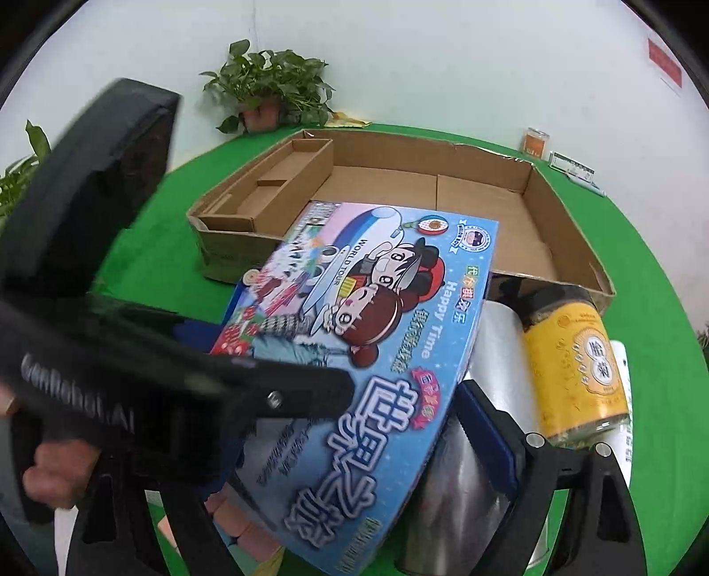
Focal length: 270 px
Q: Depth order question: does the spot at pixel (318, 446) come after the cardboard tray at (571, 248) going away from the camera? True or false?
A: false
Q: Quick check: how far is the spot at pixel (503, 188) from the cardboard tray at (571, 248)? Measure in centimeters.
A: 23.6 cm
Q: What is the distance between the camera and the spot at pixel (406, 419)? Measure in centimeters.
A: 9.7 cm
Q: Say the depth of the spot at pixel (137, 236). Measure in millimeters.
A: 441 mm
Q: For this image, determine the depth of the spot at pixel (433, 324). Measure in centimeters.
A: 11.2 cm
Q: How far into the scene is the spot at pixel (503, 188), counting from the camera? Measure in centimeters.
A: 45.3 cm
